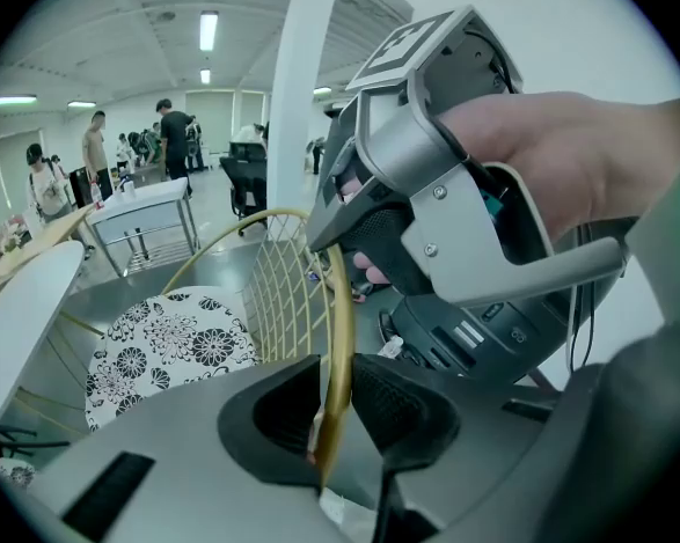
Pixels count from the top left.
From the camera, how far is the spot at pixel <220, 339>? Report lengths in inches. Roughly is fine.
Around 13 in
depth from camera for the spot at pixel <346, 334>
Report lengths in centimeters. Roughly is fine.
Around 10 cm
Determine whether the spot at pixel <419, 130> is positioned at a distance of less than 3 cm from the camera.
No
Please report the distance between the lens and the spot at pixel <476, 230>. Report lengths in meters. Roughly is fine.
Around 0.06 m
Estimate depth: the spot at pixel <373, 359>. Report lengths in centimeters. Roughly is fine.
Around 8 cm
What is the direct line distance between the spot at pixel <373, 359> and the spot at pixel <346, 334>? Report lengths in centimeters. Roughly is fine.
Around 2 cm
